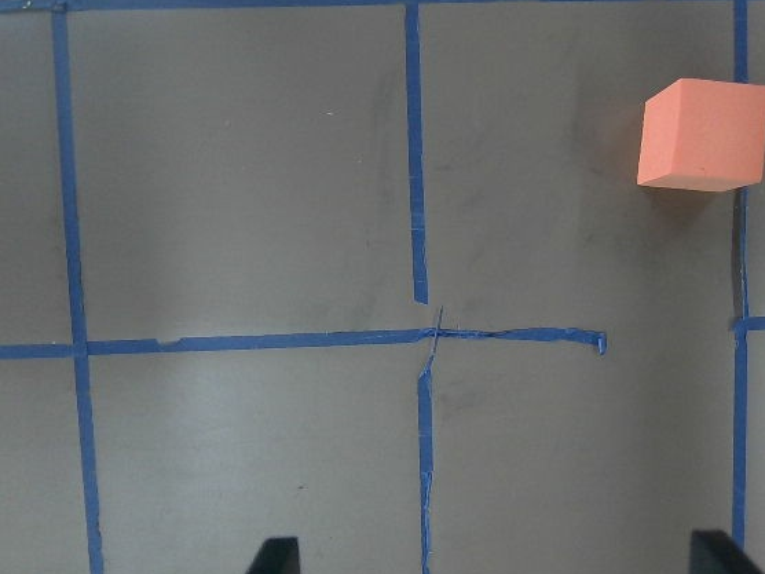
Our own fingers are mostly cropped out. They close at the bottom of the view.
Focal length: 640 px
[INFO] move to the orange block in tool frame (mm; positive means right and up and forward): (148, 151, 253)
